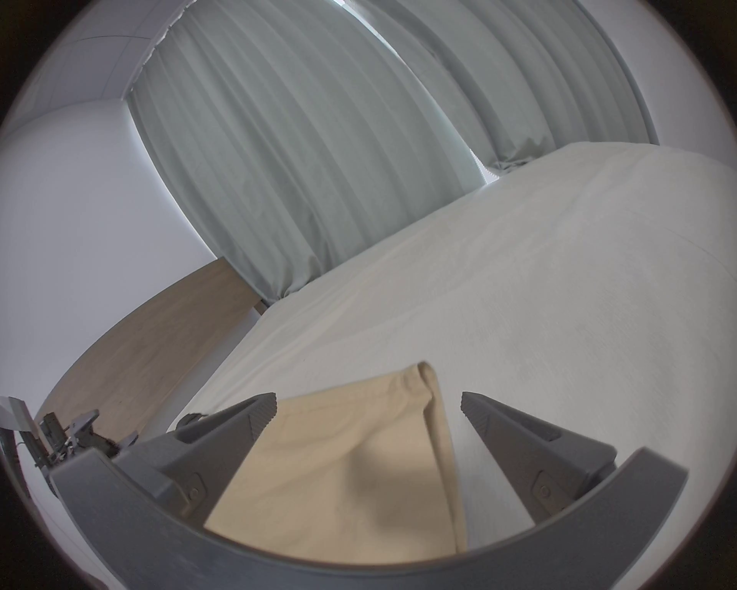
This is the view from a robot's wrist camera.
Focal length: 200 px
Pixel 249,138 nearer to the lens than pixel 243,358? Format: JSON
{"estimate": false}
Depth of pixel 315,381 from the viewer in mm? Format: JSON
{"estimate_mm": 285}
Pixel 190,366 vs pixel 268,415: is the first one nearer the camera? Format: JSON
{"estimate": false}
If you measured straight from pixel 511,139 to pixel 268,415 with a ruler, what would you get in mm? Format: JSON
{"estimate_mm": 1116}
Tell me the distance from the viewpoint to pixel 445,232. Measure in mm. Format: JSON
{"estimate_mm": 501}
How far into the scene is pixel 511,139, counting from the camera in mm? Format: JSON
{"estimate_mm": 597}
